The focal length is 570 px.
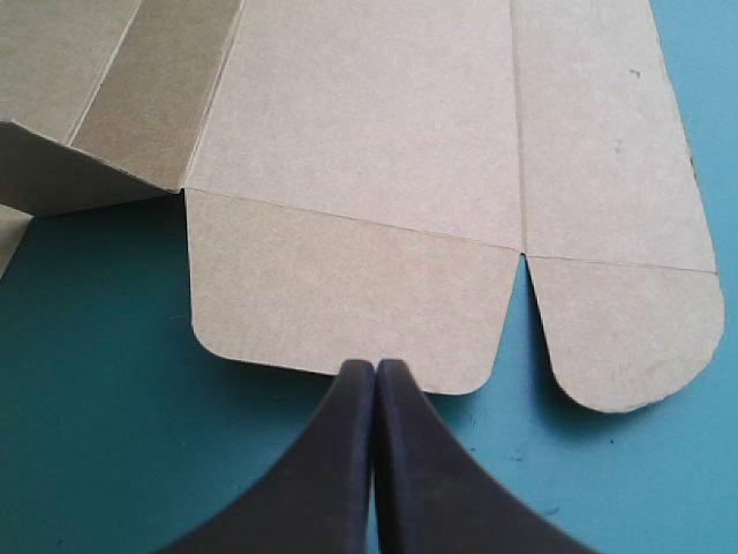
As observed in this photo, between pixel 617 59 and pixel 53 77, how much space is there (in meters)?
0.365

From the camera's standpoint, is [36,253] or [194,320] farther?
[36,253]

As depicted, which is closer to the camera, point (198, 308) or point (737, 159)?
point (198, 308)

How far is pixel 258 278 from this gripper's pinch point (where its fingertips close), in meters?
0.137

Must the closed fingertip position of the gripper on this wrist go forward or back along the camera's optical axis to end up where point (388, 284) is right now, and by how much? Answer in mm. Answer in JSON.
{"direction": "forward", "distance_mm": 138}

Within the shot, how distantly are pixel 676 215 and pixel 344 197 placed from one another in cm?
18.3

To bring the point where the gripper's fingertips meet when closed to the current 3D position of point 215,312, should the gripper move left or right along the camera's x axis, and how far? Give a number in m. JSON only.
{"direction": "left", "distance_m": 0.063}

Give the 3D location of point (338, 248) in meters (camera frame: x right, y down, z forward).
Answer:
(-0.014, -0.001, 0.272)

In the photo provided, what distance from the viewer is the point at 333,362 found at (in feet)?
0.738

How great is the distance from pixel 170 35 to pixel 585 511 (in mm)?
364

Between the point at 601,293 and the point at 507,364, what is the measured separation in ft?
0.200

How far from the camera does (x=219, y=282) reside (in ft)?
0.796

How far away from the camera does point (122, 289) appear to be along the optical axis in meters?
0.294

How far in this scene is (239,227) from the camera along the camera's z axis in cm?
26.9

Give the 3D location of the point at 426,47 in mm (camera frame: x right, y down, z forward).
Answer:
(40, -138, 391)

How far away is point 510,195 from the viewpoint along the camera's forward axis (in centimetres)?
32.3

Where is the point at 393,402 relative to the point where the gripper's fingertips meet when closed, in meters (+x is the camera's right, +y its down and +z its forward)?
(0.003, -0.006, -0.025)

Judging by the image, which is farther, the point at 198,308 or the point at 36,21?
the point at 36,21

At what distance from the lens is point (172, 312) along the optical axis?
287 mm

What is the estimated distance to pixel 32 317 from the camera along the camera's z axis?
28.5cm

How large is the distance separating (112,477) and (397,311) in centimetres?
14.1

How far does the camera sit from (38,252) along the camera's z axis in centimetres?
30.5

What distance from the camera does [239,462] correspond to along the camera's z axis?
24.8 centimetres

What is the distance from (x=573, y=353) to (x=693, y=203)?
127 millimetres

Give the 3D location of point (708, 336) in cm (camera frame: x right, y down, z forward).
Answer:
(16.2, 4.1, 27.3)
